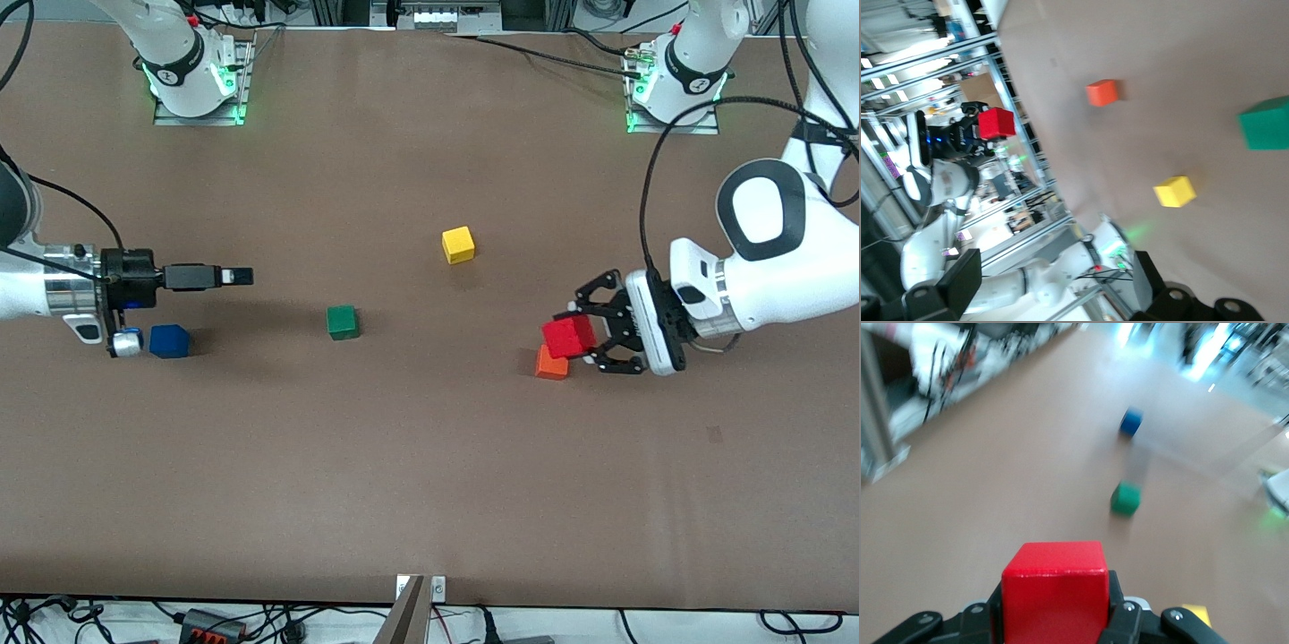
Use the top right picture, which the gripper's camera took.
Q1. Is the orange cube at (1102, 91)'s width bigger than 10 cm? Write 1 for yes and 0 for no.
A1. 0

